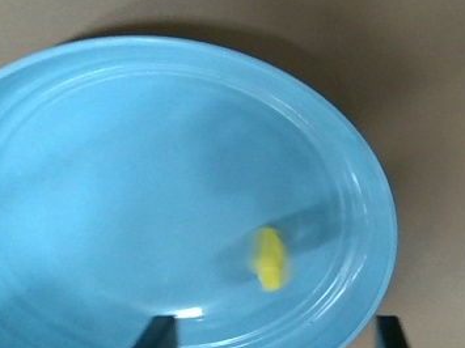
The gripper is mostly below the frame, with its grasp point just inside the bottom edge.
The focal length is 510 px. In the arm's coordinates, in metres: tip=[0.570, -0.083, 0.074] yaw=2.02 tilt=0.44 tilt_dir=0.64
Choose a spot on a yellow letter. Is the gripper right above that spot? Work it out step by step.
Yellow letter: pixel (270, 259)
Spot straight below the gripper: (268, 201)
Gap right in the picture ~ -0.001 m
Gap up in the picture ~ -0.027 m
Picture right, in the arm's axes = (cos(yaw), sin(yaw)) = (cos(2.02), sin(2.02)) = (-0.434, 0.901)
Picture up, in the arm's axes = (-sin(yaw), cos(yaw)) = (-0.901, -0.434)
Move = gap right * picture right + gap up * picture up = -0.001 * (-0.434, 0.901) + (-0.027) * (-0.901, -0.434) = (0.025, 0.011) m
Goal = tip + move = (0.570, -0.083) + (0.025, 0.011) = (0.595, -0.072) m
Length of the move = sqrt(0.025**2 + 0.011**2) = 0.027 m
Lined up (within 0.02 m)? 0.027 >= 0.02, so no
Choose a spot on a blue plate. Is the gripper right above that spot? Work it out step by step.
Blue plate: pixel (42, 181)
Spot straight below the gripper: (268, 201)
Gap right in the picture ~ -0.094 m
Gap up in the picture ~ 0.019 m
Picture right, in the arm's axes = (cos(yaw), sin(yaw)) = (cos(2.02), sin(2.02)) = (-0.434, 0.901)
Picture up, in the arm's axes = (-sin(yaw), cos(yaw)) = (-0.901, -0.434)
Move = gap right * picture right + gap up * picture up = -0.094 * (-0.434, 0.901) + 0.019 * (-0.901, -0.434) = (0.024, -0.093) m
Goal = tip + move = (0.570, -0.083) + (0.024, -0.093) = (0.594, -0.176) m
Length of the move = sqrt(0.024**2 + (-0.093)**2) = 0.096 m
Lined up (within 0.02 m)? 0.096 >= 0.02, so no
